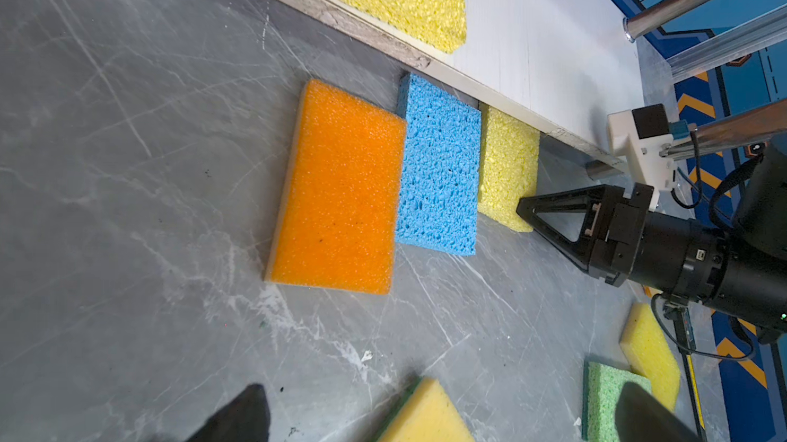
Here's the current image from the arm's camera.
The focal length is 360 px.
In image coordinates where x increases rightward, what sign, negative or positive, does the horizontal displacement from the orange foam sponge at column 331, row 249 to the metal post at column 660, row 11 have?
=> Positive
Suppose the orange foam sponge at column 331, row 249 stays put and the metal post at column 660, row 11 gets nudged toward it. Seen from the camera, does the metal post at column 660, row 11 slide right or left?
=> Left
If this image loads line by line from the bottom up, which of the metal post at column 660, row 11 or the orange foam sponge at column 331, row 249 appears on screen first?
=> The orange foam sponge
